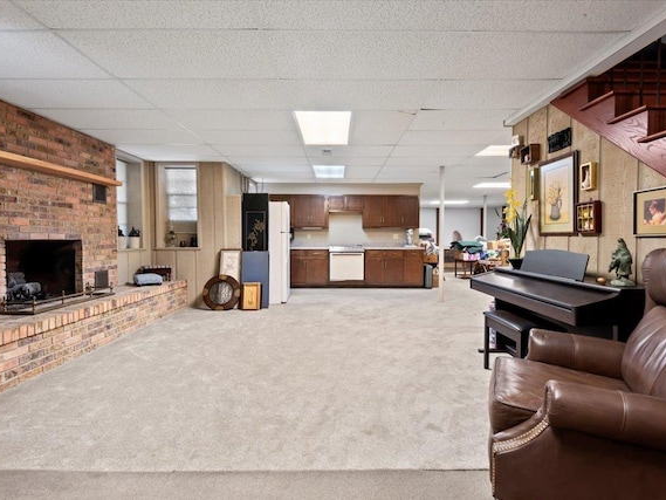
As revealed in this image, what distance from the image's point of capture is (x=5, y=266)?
3.37 metres

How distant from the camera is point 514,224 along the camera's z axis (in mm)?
3529

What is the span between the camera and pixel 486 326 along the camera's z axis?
316 centimetres

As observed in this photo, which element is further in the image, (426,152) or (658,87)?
(426,152)

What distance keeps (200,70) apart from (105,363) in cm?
254

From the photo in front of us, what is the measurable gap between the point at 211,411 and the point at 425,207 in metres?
13.0

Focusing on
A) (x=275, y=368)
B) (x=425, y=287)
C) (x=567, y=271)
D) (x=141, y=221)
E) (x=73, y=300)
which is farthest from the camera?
(x=425, y=287)

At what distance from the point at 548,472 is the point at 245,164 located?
5737mm

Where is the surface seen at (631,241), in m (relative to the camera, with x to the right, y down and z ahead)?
(1.89, -0.05, 2.35)

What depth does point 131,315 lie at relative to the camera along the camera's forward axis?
14.5ft

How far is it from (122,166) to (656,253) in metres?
6.15

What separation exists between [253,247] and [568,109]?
4.63 metres

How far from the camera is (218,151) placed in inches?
207

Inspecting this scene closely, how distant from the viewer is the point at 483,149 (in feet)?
16.2

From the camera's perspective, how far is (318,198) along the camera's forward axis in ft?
27.0

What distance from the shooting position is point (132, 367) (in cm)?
322

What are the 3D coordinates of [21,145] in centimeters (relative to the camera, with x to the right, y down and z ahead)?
(-283, -95, 352)

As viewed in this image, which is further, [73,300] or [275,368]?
[73,300]

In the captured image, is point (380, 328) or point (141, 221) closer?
point (380, 328)

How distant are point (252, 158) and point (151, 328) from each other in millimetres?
2729

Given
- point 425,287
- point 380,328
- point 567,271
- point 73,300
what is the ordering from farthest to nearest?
point 425,287 > point 380,328 > point 73,300 > point 567,271

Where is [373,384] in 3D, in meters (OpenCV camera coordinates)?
(0.30, 0.99, 2.78)

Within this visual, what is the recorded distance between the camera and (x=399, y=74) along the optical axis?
2687 millimetres
